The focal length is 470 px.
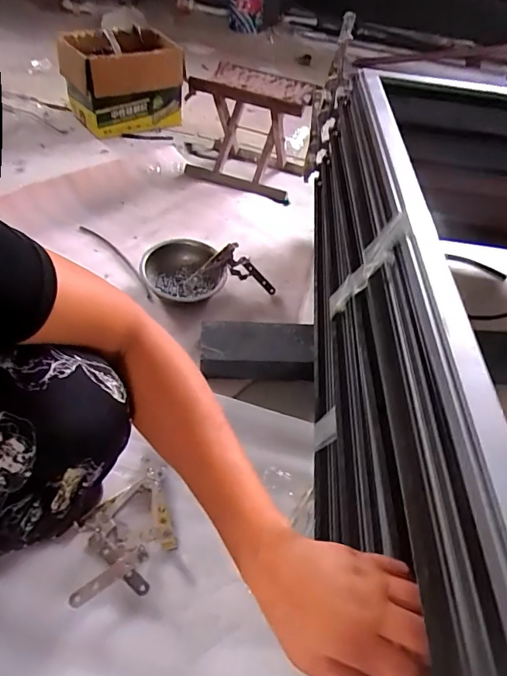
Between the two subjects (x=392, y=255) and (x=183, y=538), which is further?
(x=183, y=538)

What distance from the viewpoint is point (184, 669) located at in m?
0.568

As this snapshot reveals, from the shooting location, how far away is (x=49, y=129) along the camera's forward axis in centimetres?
153.9

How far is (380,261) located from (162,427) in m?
0.326

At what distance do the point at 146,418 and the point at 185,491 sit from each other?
0.383 metres

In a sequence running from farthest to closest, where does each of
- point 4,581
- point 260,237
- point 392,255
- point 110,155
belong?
point 110,155, point 260,237, point 4,581, point 392,255

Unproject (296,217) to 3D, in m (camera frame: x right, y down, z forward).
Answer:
(0.124, -0.346, 1.338)

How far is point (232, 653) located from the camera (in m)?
0.582

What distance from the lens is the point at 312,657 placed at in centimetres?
33.8

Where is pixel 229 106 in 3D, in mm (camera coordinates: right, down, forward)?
(-67, -639, 1286)

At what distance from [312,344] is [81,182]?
34.71 inches

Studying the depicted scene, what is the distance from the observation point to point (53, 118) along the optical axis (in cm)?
157.0

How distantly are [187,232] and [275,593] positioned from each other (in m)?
1.018

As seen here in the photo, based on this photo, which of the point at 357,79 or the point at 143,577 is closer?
the point at 143,577

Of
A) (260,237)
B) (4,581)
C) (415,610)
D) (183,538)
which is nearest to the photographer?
(415,610)

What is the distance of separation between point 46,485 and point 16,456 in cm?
3.1

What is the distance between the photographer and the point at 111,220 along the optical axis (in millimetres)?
1224

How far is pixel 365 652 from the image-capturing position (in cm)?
32.2

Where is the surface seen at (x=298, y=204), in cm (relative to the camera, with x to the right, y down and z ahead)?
(13.1, -39.4, 137.1)

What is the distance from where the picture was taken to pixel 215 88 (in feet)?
4.113

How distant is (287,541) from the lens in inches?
14.31

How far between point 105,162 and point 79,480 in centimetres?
129.6

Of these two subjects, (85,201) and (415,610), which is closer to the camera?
(415,610)
